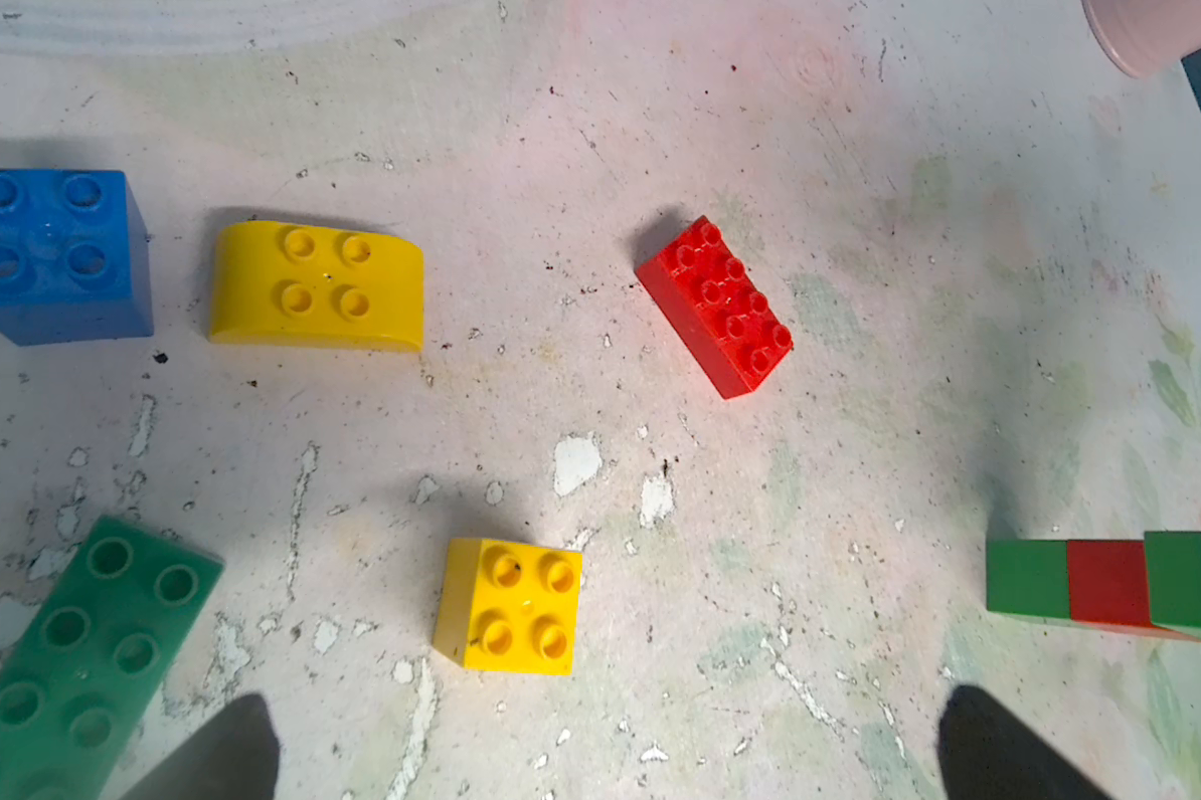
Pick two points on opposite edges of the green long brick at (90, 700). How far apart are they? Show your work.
Physical size ≈ 3.1 cm
Edges: (13, 653), (134, 727)
Size in the image = √((134 − 13)² + (727 − 653)²) = 142 px
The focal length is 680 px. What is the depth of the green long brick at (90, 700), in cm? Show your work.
Distance from the camera = focal length × physical size ÷ size in the image = 680 × 3.1 ÷ 142 = 14.8 cm
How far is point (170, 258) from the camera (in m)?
0.207
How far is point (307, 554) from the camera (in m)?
0.203
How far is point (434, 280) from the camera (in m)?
0.240
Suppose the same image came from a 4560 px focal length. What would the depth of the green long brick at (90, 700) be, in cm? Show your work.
Distance from the camera = focal length × physical size ÷ size in the image = 4560 × 3.1 ÷ 142 = 99.5 cm
